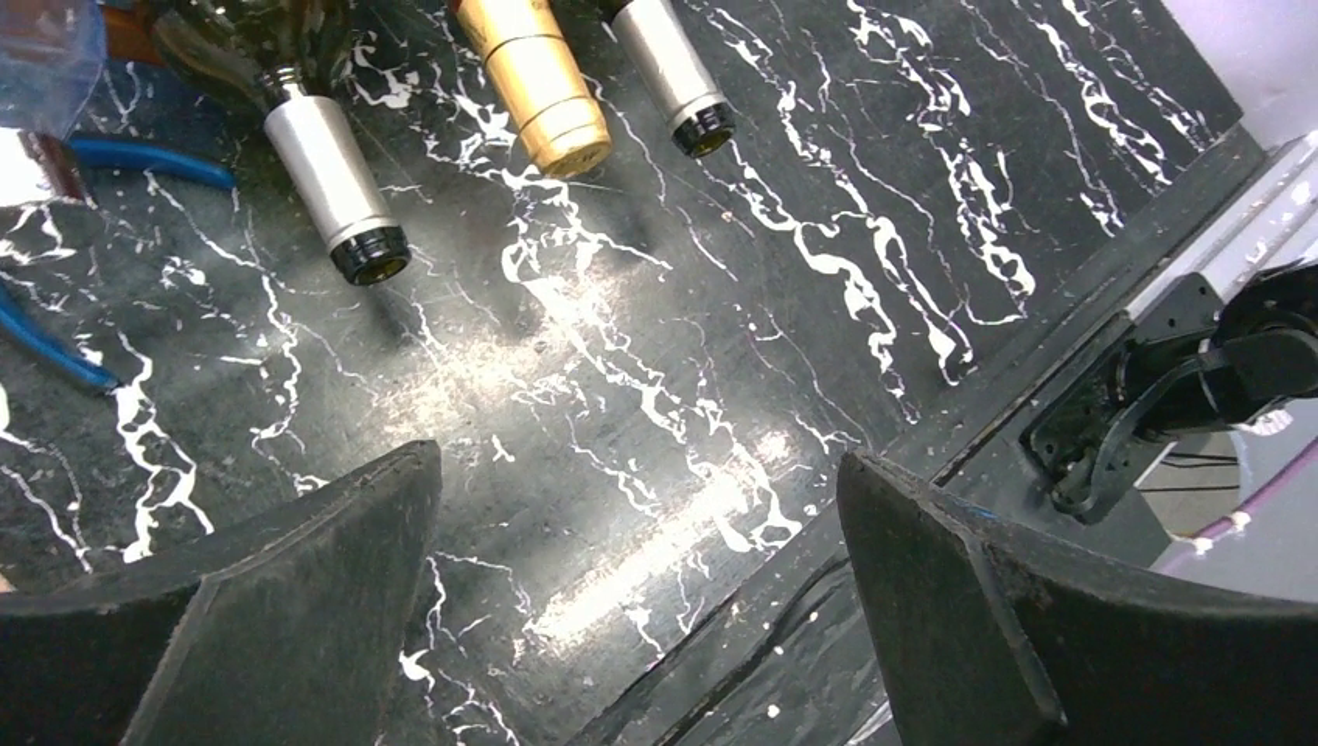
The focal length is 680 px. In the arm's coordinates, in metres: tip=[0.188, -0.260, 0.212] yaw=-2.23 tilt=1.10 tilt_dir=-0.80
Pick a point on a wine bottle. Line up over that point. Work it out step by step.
Wine bottle: pixel (689, 97)
Going straight down, the gripper lands at: (542, 494)
Error right in the picture ≈ 0.047 m
Error up in the picture ≈ 0.166 m
Picture right, in the arm's axes = (cos(yaw), sin(yaw)) = (cos(-2.23), sin(-2.23)) = (-0.612, -0.790)
Picture up, in the arm's axes = (-sin(yaw), cos(yaw)) = (0.790, -0.612)
Move = error right · picture right + error up · picture up = 0.047 · (-0.612, -0.790) + 0.166 · (0.790, -0.612) = (0.102, -0.139) m
Target = tip + move = (0.188, -0.260) + (0.102, -0.139) = (0.290, -0.399) m
Length of the move = √(0.102² + (-0.139)²) = 0.172 m
Lined up to begin with (within 0.02 m)? 0.172 ≥ 0.02, so no
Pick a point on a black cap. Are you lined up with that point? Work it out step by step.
Black cap: pixel (372, 255)
Going straight down, the gripper lands at: (542, 494)
Error right in the picture ≈ -0.075 m
Error up in the picture ≈ 0.084 m
Picture right, in the arm's axes = (cos(yaw), sin(yaw)) = (cos(-2.23), sin(-2.23)) = (-0.612, -0.790)
Picture up, in the arm's axes = (-sin(yaw), cos(yaw)) = (0.790, -0.612)
Move = error right · picture right + error up · picture up = -0.075 · (-0.612, -0.790) + 0.084 · (0.790, -0.612) = (0.112, 0.008) m
Target = tip + move = (0.188, -0.260) + (0.112, 0.008) = (0.300, -0.252) m
Length of the move = √(0.112² + 0.008²) = 0.112 m
Lined up (within 0.02 m)? 0.112 ≥ 0.02, so no
